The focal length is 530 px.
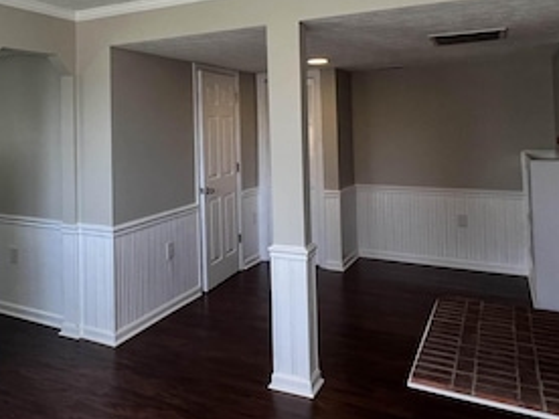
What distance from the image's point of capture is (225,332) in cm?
407

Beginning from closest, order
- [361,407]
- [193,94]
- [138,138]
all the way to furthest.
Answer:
[361,407] < [138,138] < [193,94]

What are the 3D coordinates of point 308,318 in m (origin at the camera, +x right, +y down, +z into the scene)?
(0.12, 0.57, 3.19)

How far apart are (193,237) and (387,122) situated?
2.74 m

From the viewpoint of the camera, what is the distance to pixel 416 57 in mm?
4936

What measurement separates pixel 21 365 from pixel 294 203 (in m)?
2.05

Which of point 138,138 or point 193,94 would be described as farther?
point 193,94

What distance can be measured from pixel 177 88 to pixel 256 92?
159cm

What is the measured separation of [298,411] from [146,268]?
62.5 inches

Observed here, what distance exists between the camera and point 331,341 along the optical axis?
13.3 ft

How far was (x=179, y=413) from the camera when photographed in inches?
117

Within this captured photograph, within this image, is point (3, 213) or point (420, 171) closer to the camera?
point (3, 213)

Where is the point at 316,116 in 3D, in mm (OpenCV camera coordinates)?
(339, -982, 5453)

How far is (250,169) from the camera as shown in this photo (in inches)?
225

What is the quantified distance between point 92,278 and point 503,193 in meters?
4.17

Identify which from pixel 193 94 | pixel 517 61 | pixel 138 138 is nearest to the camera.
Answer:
pixel 138 138

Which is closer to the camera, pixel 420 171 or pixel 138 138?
pixel 138 138

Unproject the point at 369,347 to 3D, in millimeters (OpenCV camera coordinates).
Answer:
(539, 864, 3950)

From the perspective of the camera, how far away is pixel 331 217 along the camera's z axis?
5.70 metres

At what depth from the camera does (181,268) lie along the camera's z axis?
15.0 feet

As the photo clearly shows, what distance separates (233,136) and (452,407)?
304cm

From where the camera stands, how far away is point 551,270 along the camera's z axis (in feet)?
15.5

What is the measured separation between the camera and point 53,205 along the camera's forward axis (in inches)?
151
